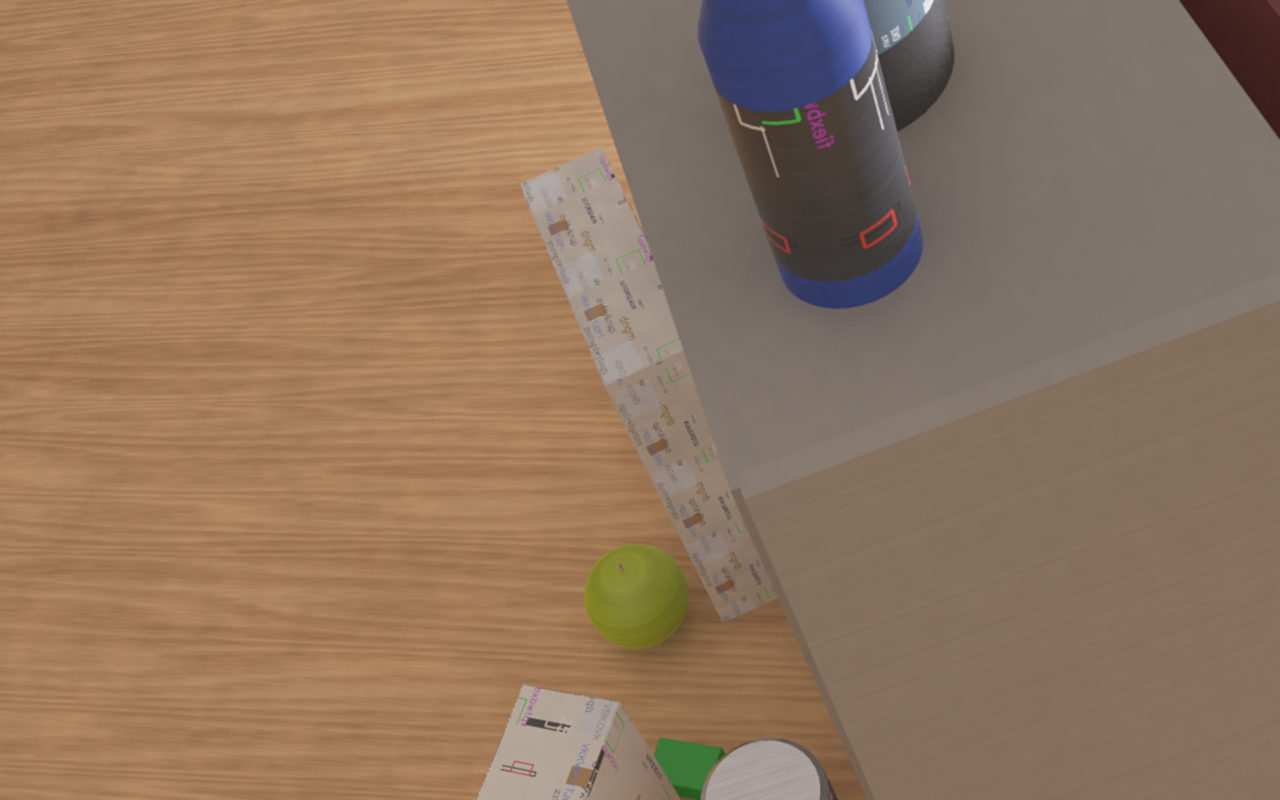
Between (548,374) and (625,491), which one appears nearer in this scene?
(625,491)

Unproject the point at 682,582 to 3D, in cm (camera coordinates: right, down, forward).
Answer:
(2.8, 12.1, 119.8)

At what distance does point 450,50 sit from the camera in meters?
1.69

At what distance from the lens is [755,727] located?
3.813 feet

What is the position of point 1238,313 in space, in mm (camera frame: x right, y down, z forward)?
(197, -28, 593)

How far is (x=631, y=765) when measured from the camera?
3.383 feet

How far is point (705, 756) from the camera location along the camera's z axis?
114.0 cm

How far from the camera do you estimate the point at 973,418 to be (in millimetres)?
601

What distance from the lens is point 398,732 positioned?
4.068ft

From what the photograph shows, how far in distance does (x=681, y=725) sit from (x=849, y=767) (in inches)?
4.63

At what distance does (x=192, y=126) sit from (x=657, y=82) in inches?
42.70

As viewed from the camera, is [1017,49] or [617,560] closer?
[1017,49]

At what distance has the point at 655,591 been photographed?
46.45 inches

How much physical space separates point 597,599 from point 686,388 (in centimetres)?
21.0

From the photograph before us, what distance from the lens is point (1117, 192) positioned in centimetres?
64.0

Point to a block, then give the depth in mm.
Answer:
(687, 764), 1140 mm

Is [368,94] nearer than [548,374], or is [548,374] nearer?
[548,374]

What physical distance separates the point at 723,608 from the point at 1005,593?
53.2cm
